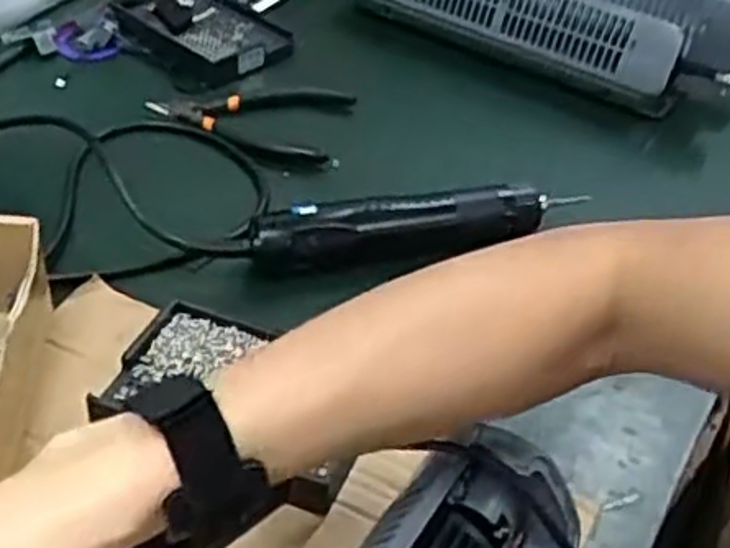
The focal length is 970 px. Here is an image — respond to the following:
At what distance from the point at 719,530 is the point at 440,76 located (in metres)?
0.441

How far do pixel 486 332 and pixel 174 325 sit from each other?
246 mm

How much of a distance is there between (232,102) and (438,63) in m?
0.205

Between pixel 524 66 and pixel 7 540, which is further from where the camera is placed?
pixel 524 66

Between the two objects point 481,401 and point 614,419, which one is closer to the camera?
point 481,401

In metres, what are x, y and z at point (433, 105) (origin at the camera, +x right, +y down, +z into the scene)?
(0.055, -0.135, 0.782)

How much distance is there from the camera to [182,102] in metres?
0.756

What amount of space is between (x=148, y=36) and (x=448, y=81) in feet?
0.826

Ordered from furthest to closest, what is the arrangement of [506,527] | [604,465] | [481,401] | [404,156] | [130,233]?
[404,156], [130,233], [604,465], [506,527], [481,401]

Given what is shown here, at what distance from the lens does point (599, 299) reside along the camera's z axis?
35.4 centimetres

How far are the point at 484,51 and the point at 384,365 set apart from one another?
0.552m

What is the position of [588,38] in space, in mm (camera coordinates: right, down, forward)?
(184, -195, 801)

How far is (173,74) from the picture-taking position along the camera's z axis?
31.12 inches

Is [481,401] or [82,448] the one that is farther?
[481,401]

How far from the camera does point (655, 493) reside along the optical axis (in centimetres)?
50.7

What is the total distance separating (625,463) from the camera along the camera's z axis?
52.0cm

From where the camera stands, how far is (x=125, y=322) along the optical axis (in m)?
0.576

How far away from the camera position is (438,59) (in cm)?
86.7

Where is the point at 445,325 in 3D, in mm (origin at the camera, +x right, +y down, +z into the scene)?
(29, 18, 348)

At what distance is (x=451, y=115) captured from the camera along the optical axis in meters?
0.780

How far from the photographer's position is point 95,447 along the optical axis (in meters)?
0.321

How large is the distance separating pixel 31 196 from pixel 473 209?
0.980ft

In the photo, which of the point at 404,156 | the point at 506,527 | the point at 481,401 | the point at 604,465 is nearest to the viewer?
the point at 481,401
